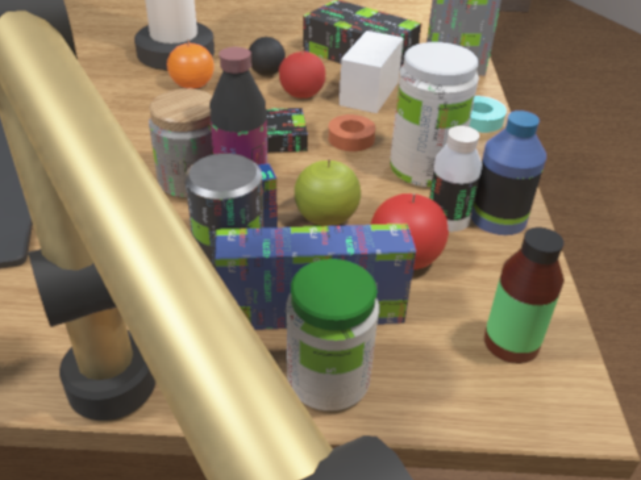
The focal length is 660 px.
Query: How far from the jar at 331,333 is the spot at 331,50 (centimeters)? Digits only.
Result: 64.9
Query: Depth of the spot at 331,50 minus depth of the spot at 88,333 (centimeters)? Digits only.
Result: 54.1
Query: What's the straight distance from the spot at 88,333 over to the spot at 578,96 (centimeters)? Digits only.
Result: 259.6
Query: Depth of the spot at 552,259 from the viewer (centimeters)? Digits only.
Result: 50.6
Query: What's the depth to the jar at 331,333 (centimeters)? Digits only.
Result: 46.9
Query: How far off is the spot at 291,255 from whoever took this picture (centimeters)? Digits only.
Result: 53.7
Query: Checking: how far is the spot at 578,96 from my camera right now (centimeters)? Digits only.
Result: 267.0
